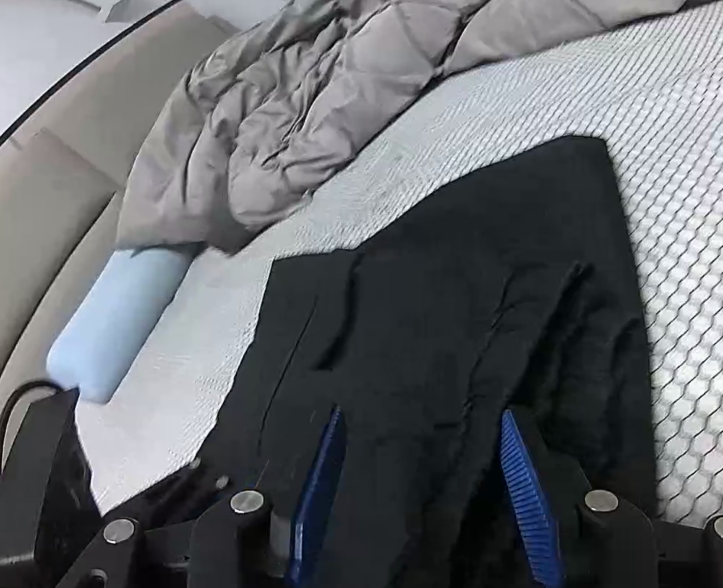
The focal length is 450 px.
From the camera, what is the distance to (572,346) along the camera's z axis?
0.167m

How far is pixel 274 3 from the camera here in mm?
1543

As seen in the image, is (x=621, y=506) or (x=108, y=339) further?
(x=108, y=339)

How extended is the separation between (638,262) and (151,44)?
5.792 feet

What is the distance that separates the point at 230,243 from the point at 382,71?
14.33 inches

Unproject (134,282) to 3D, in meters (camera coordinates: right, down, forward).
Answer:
(-0.483, -0.026, 0.858)

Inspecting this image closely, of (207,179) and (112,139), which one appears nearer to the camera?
(207,179)

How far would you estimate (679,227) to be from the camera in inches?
6.81

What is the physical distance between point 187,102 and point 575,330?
0.929m

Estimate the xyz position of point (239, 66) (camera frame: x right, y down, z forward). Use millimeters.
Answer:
(-252, -446, 779)

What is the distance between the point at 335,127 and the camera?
60.7 cm

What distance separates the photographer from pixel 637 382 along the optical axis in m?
0.145

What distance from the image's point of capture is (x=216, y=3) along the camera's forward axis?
155.8 cm

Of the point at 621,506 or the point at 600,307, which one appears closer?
the point at 621,506

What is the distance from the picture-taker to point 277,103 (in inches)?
28.05

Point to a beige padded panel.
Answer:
(1, 258)

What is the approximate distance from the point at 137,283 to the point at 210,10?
1442mm

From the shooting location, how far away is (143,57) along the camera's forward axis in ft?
4.354
